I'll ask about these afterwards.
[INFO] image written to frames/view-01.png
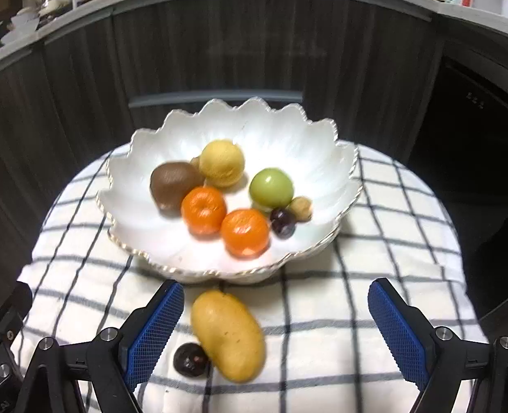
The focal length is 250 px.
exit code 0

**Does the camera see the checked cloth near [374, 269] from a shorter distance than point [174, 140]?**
Yes

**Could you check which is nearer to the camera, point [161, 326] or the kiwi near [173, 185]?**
Point [161, 326]

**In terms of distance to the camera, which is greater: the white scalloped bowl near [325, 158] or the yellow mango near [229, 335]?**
The white scalloped bowl

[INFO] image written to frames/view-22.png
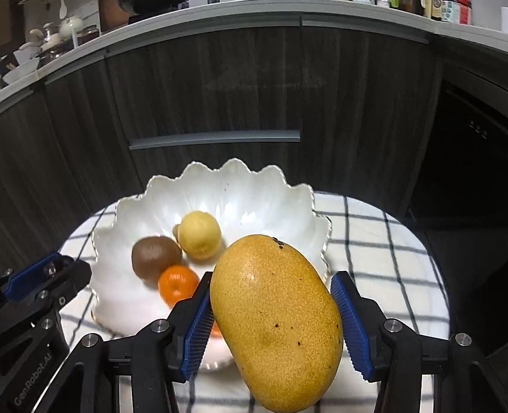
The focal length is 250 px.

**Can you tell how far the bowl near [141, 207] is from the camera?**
About 34.0 cm

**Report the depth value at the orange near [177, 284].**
About 24.5 cm

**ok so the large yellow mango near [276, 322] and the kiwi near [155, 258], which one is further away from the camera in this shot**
The kiwi

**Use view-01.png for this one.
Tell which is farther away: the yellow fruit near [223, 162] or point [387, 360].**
The yellow fruit near [223, 162]

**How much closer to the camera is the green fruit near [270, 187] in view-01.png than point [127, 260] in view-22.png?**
4.7 cm

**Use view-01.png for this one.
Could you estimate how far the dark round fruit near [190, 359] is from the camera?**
About 16.3 cm

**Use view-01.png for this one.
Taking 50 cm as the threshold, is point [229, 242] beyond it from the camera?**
No

